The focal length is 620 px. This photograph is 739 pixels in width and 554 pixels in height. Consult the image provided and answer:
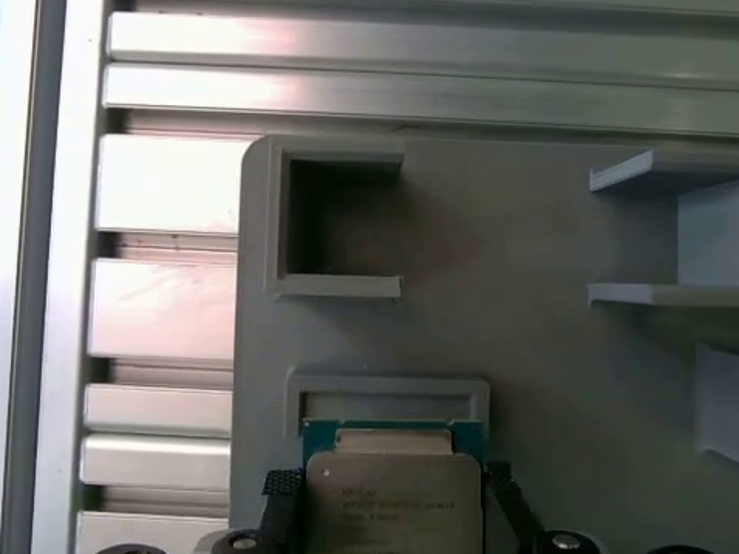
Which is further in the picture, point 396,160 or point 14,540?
point 14,540

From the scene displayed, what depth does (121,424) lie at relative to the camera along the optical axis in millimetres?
194

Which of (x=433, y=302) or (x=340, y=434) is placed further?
(x=433, y=302)

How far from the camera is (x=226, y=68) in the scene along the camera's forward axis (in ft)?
0.635

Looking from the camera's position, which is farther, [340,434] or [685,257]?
[685,257]

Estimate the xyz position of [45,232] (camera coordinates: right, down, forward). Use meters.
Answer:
(-0.105, -0.014, 0.194)

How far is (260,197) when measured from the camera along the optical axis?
0.187 meters

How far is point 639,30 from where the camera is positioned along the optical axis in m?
0.197

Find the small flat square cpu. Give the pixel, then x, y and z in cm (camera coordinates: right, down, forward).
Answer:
(391, 536), at (0.5, 6.1, 14.9)

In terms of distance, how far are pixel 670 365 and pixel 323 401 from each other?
0.106 m

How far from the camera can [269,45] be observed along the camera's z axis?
194 mm

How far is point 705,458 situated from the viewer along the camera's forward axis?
19.1cm

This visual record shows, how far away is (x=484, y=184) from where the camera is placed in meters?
0.189

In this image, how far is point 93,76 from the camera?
0.192 m

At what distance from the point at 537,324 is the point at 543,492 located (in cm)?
5.1

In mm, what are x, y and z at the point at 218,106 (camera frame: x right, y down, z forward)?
(-48, -55, 194)

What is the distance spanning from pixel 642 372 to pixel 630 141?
7.3cm

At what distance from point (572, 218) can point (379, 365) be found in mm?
74
